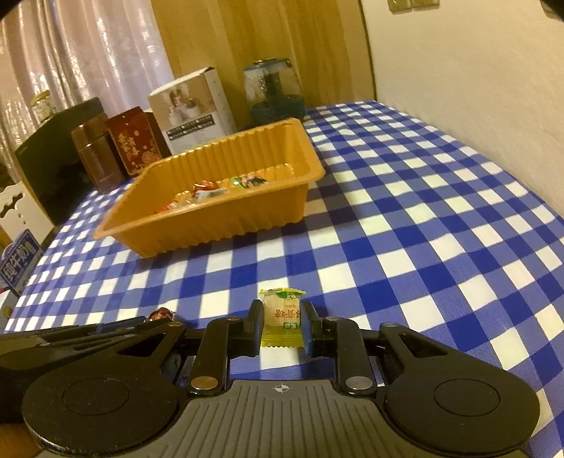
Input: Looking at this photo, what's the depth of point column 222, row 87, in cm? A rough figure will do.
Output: Estimated at 57 cm.
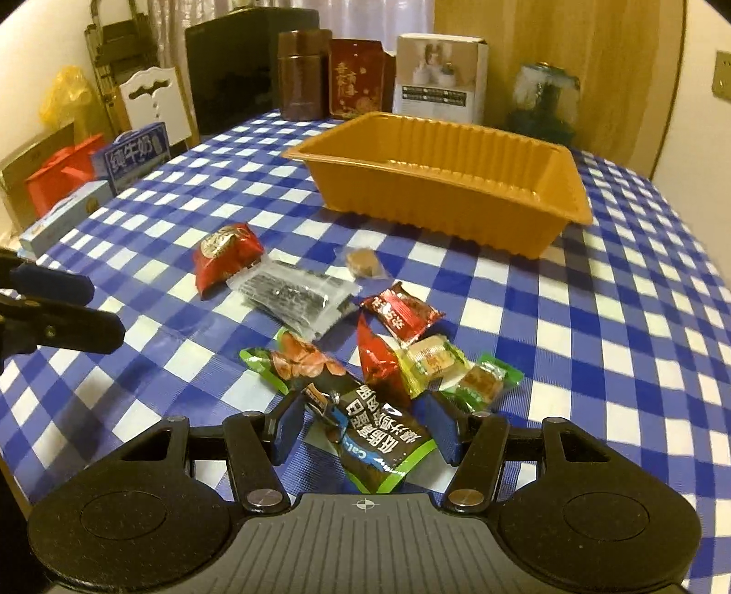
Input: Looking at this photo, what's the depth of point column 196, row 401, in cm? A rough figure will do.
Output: Estimated at 18 cm.
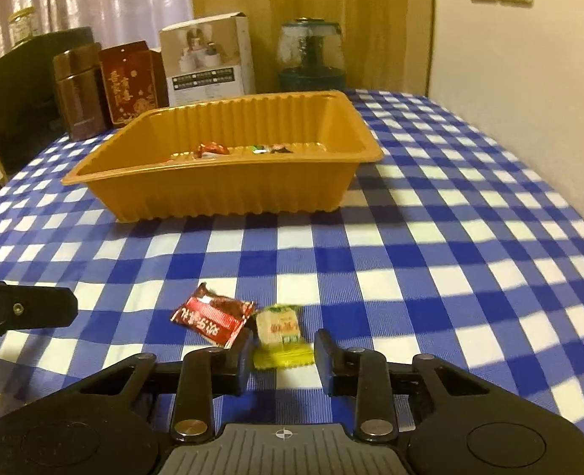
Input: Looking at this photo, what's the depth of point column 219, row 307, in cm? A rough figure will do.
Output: Estimated at 18 cm.
